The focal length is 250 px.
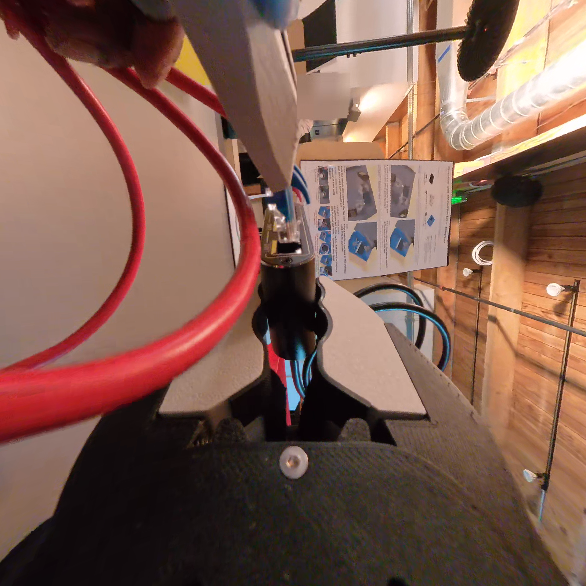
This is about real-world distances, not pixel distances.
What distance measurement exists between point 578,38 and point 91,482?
403.2cm

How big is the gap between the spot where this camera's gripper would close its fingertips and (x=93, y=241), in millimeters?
151

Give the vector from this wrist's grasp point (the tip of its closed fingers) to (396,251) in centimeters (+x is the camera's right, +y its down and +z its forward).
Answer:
(27.6, -10.3, 51.2)

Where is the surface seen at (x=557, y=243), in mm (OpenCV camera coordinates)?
(2681, -503, 2495)

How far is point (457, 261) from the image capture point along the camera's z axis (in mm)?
4069

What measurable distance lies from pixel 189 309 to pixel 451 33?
189.8 centimetres

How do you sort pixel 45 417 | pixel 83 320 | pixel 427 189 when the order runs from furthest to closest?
1. pixel 427 189
2. pixel 83 320
3. pixel 45 417

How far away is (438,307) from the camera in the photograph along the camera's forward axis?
4364 mm

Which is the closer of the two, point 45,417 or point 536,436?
point 45,417

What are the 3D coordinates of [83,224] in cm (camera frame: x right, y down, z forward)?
(-14.6, -4.8, 17.1)

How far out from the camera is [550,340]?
8.666 ft

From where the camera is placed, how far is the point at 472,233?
369.4cm

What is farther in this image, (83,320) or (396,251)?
(396,251)

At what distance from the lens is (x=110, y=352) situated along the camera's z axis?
186 mm

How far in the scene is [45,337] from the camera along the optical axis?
14.1 cm

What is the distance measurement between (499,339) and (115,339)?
399.0 cm

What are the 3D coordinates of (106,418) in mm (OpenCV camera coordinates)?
(-46, 31, 61)

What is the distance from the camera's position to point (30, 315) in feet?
0.44

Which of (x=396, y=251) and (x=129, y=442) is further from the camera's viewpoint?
(x=396, y=251)

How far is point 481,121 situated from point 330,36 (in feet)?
5.68

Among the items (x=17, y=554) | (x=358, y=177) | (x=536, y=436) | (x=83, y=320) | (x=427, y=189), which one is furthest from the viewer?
(x=536, y=436)

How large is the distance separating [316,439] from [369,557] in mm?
67

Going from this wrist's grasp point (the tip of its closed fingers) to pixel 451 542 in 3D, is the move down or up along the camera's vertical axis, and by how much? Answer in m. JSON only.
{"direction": "down", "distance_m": 0.049}

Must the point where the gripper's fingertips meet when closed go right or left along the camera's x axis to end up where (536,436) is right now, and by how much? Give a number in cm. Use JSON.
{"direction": "right", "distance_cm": 288.9}

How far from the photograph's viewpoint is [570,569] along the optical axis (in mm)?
2645

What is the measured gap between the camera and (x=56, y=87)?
0.521 ft

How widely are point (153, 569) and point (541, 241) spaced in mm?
3808
